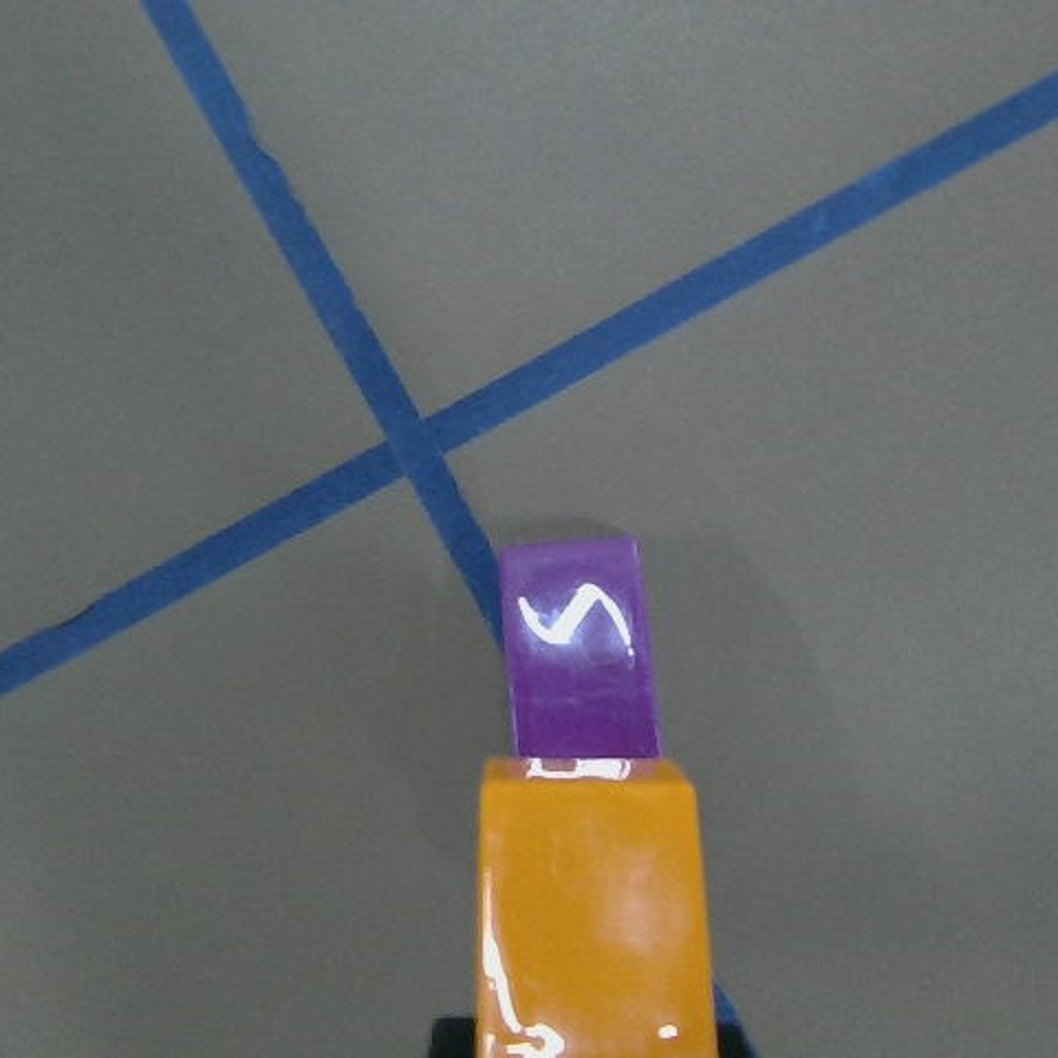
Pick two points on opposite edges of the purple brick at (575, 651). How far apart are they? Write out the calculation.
Actual size ≈ 3.1 cm
Endpoints: (505, 659), (649, 644)
Size in pixels = √((649 - 505)² + (659 - 644)²) = 145 px
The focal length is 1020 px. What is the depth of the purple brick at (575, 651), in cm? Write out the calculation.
Distance from the camera = focal length × actual size / size in pixels = 1020 × 3.1 / 145 = 21.8 cm
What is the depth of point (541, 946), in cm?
14.5
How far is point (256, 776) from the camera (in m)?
0.255
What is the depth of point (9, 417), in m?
0.255
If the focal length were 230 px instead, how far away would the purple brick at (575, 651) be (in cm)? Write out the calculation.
Distance from the camera = focal length × actual size / size in pixels = 230 × 3.1 / 145 = 4.9 cm
